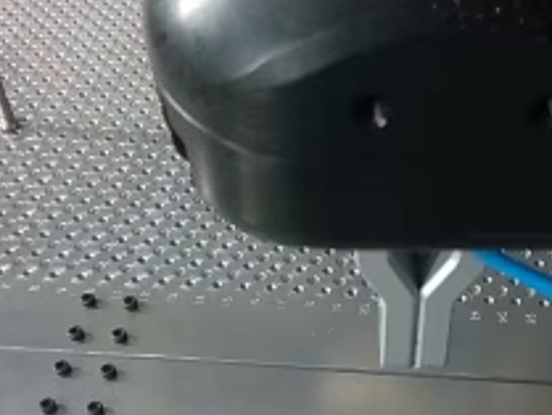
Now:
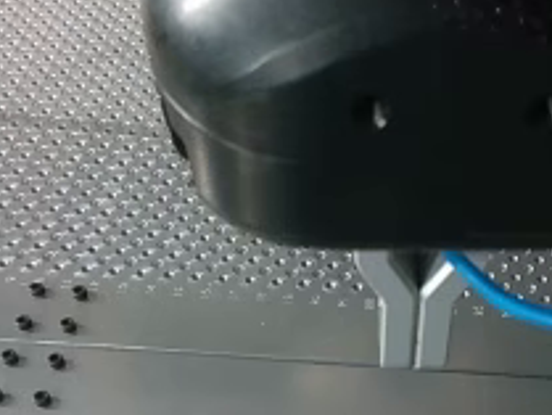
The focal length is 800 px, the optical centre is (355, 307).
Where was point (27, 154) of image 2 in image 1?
[76, 165]
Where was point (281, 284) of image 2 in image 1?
[329, 292]
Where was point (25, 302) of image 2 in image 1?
[76, 313]
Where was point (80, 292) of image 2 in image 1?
[131, 302]
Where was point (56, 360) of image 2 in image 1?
[109, 371]
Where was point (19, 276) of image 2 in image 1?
[70, 286]
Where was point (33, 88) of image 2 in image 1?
[79, 99]
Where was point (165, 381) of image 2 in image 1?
[216, 392]
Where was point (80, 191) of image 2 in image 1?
[128, 202]
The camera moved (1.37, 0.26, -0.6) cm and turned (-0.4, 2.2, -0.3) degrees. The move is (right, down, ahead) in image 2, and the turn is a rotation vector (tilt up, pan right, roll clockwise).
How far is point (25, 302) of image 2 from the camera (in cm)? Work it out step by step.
Same point in image 1: (76, 313)
Lens distortion: small
Corrected for the turn = (76, 313) rotated by (0.4, -2.2, 0.3) degrees = (41, 306)
Shift in x = 41 − 25 = 16 px
Pixels from centre = 41 − 355 = -314 px
Depth = (focal length × move right − pixels from centre × move ahead) / shift = (800 × 1.37 − (-314) × (-0.6)) / 16 = (1096 − 188.4) / 16 = 907.6 / 16 = 56.7 cm
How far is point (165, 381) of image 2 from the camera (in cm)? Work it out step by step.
Same point in image 1: (216, 392)
Lens distortion: small
Corrected for the turn = (216, 392) rotated by (0.4, -2.2, 0.3) degrees = (184, 386)
Shift in x = 184 − 165 = 19 px
Pixels from centre = 184 − 355 = -171 px
Depth = (focal length × move right − pixels from centre × move ahead) / shift = (800 × 1.37 − (-171) × (-0.6)) / 19 = (1096 − 102.6) / 19 = 993.4 / 19 = 52.3 cm
